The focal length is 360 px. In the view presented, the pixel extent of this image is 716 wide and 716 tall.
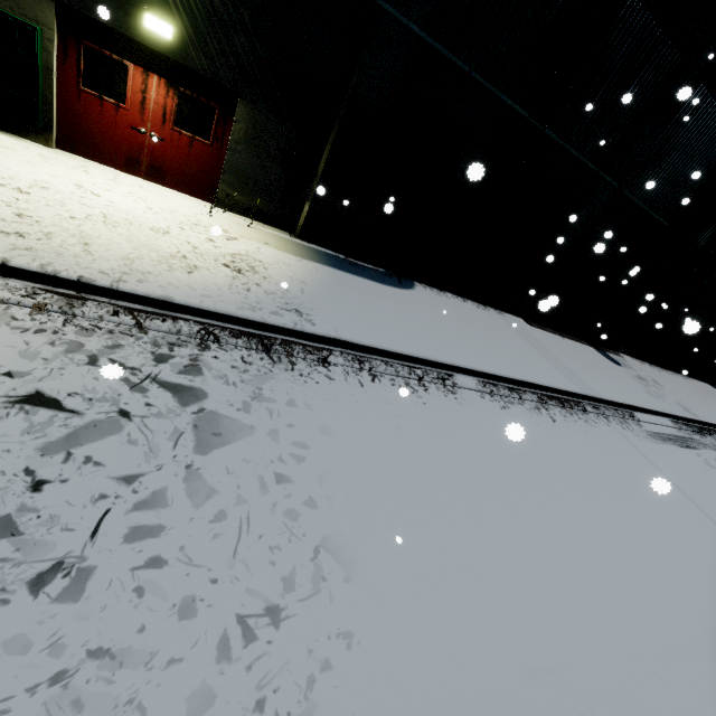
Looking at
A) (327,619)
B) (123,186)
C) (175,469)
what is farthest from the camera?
(123,186)

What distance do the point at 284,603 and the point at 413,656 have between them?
114cm

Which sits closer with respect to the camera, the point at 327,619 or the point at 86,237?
the point at 327,619

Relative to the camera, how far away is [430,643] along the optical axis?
302 cm

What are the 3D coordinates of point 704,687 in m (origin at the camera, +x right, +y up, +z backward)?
(3.80, -3.61, -3.93)

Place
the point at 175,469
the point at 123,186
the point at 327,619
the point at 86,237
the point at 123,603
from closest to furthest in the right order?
the point at 123,603 → the point at 327,619 → the point at 175,469 → the point at 86,237 → the point at 123,186

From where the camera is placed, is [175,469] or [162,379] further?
[162,379]

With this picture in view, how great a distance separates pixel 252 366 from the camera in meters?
4.89

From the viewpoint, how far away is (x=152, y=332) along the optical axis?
4543 mm

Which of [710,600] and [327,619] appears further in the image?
[710,600]

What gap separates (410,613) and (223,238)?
6921mm

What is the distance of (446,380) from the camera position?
22.8 ft

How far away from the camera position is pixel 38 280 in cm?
421

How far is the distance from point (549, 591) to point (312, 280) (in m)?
6.34

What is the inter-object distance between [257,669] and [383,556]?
55.8 inches

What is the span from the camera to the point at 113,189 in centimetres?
679

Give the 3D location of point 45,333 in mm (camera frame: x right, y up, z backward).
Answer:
(-3330, 256, -3812)

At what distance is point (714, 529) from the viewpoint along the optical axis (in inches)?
281

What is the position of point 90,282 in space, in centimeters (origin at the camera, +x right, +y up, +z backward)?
(-327, 92, -437)

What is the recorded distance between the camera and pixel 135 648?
2.23 m

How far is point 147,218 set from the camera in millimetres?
6441

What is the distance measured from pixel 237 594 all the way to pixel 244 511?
0.67m

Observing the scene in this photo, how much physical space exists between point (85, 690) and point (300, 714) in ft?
4.20
